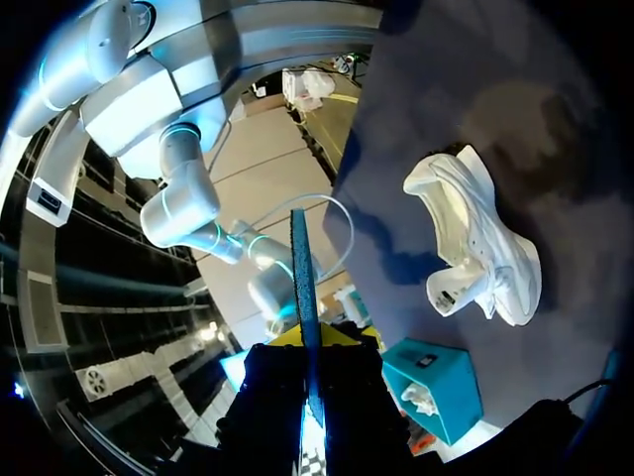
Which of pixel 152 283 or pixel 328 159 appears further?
pixel 152 283

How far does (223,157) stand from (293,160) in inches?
35.93

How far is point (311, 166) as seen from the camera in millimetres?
2548

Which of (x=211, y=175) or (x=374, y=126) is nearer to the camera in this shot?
(x=374, y=126)

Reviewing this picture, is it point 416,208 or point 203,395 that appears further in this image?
point 203,395

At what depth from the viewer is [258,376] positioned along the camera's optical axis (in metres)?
0.068

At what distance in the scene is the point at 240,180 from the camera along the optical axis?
2.331 meters

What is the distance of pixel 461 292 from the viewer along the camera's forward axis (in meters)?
0.207

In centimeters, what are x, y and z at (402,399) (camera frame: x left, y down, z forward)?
(-33.7, 60.3, 59.1)

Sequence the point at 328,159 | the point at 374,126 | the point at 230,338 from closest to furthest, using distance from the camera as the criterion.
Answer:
the point at 374,126 → the point at 328,159 → the point at 230,338

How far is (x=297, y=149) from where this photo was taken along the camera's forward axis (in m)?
2.545

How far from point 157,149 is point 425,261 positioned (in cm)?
77.0

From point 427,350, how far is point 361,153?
0.601 m

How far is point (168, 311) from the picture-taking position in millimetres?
4405

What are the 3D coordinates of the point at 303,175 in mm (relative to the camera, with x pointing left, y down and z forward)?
(145, -840, 2502)

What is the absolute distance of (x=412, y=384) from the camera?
0.600m

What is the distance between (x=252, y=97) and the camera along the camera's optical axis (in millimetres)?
2125

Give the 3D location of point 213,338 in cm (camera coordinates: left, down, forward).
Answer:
(312.6, 293.8, 541.2)

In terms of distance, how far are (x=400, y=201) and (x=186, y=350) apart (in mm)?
6040

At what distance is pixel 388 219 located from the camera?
525 millimetres

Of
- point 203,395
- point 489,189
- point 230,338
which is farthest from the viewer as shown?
point 230,338

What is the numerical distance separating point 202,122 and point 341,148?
1804 mm

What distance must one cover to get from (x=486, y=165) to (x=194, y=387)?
19.875ft
